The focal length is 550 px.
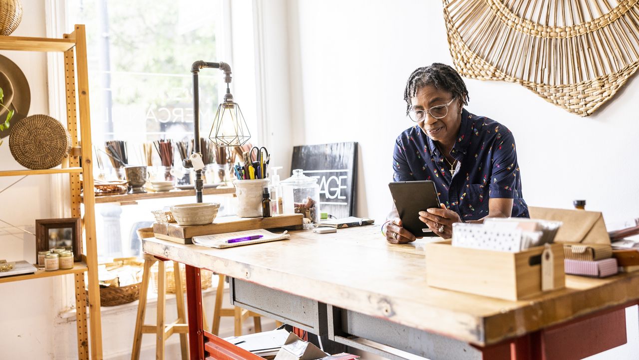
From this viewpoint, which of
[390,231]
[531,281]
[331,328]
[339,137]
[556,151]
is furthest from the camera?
[339,137]

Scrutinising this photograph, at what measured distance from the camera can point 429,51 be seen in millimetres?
2973

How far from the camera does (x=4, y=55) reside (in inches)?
119

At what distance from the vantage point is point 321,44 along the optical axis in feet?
12.4

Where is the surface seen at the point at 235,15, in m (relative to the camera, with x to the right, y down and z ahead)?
(-0.62, -1.22, 4.09)

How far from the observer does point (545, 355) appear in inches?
44.4

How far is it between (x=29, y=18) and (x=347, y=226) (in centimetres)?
221

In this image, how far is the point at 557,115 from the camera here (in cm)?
240

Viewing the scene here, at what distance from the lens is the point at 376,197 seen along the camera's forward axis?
341 centimetres

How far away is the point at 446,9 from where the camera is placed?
2836 millimetres

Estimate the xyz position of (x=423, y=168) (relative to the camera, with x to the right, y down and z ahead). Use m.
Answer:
(0.46, -0.05, 2.43)

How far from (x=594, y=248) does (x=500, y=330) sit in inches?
16.7

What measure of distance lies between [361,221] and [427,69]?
732 mm

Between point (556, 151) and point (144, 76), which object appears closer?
point (556, 151)

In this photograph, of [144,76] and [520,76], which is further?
[144,76]

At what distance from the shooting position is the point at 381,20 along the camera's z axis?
3289 millimetres

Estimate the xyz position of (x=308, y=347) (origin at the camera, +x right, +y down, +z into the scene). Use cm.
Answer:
(-4, 62, 205)

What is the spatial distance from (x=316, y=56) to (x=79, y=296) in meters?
2.15

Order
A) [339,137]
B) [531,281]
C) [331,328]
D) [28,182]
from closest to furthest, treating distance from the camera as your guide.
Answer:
[531,281] < [331,328] < [28,182] < [339,137]

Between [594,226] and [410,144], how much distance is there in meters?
1.15

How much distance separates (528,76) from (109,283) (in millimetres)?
2543

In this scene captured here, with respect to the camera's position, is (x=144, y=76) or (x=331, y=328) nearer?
(x=331, y=328)

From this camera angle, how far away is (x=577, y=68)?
2.29m
